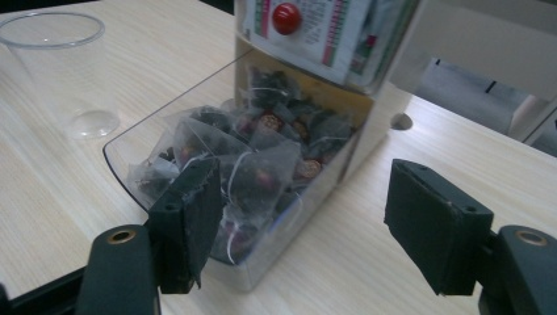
In this image, is the dispenser tray at pixel column 124, row 154 over 0.095 metres away from the camera? Format: JSON -> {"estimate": true}
how far apart the tea bags at pixel column 263, row 163 and the dispenser tray at pixel column 124, row 154
Report lengths in meters. Format: JSON -> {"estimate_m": 0.097}
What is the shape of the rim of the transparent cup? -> Round.
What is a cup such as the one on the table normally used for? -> It is normally used for holding beverages for drinking.
Estimate how far from the lens the tea bags at pixel column 263, row 163 is. Report lengths in meters. Format: JSON -> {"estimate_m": 0.178}
Along the viewing direction, how far away is point column 357, row 20 (meters)? Format: JSON -> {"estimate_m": 0.154}
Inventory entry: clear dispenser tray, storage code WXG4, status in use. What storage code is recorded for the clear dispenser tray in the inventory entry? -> The recorded storage code is WXG4.
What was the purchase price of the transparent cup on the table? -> Cannot be determined from the photo.
